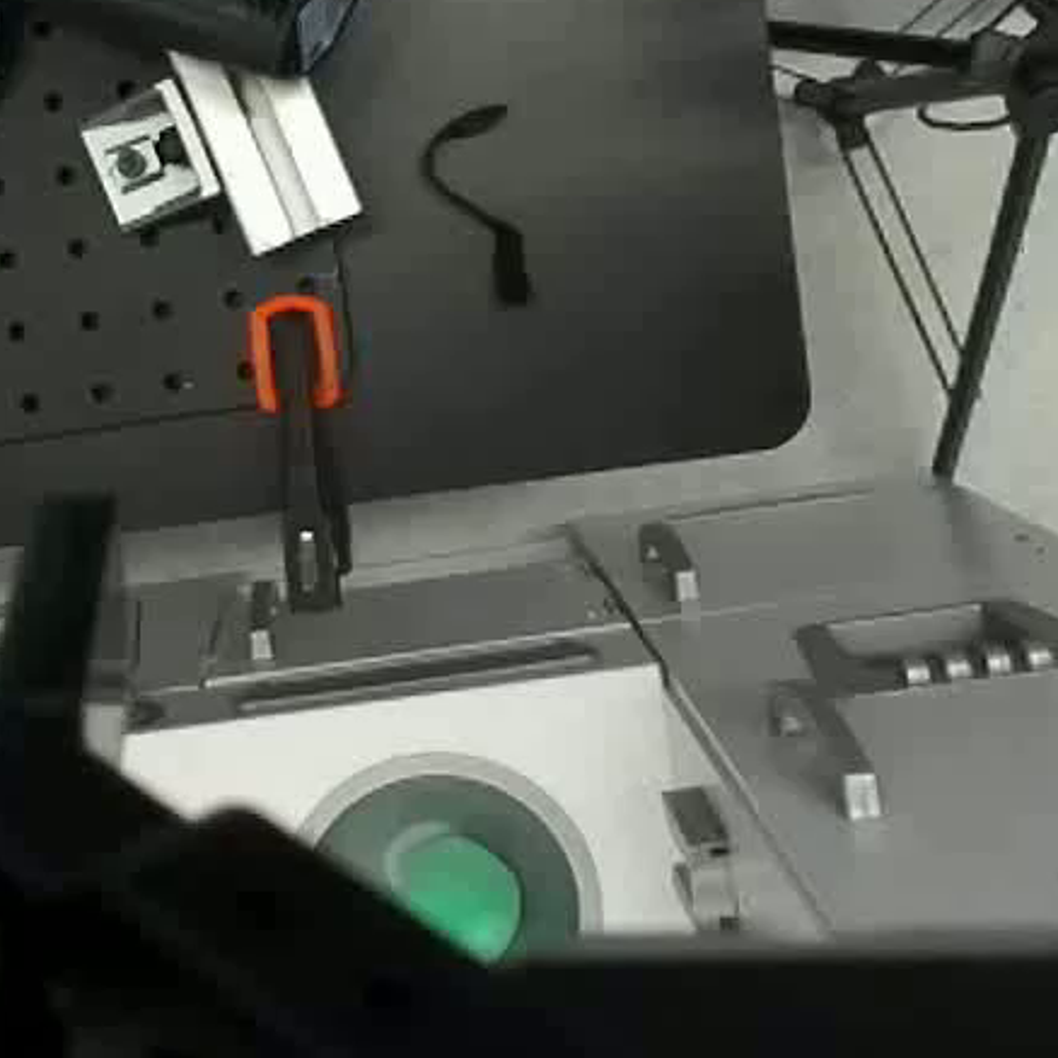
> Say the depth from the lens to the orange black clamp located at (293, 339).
67.0 cm
